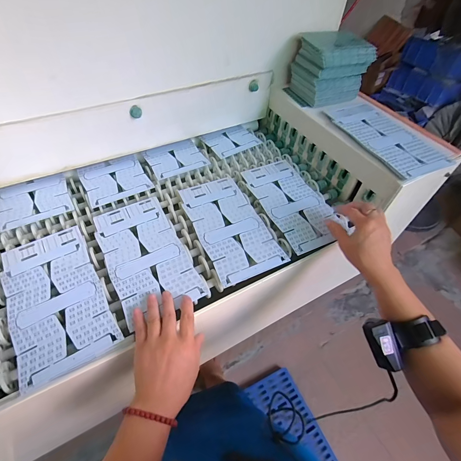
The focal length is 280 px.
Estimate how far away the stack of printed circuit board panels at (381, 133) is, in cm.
60.1
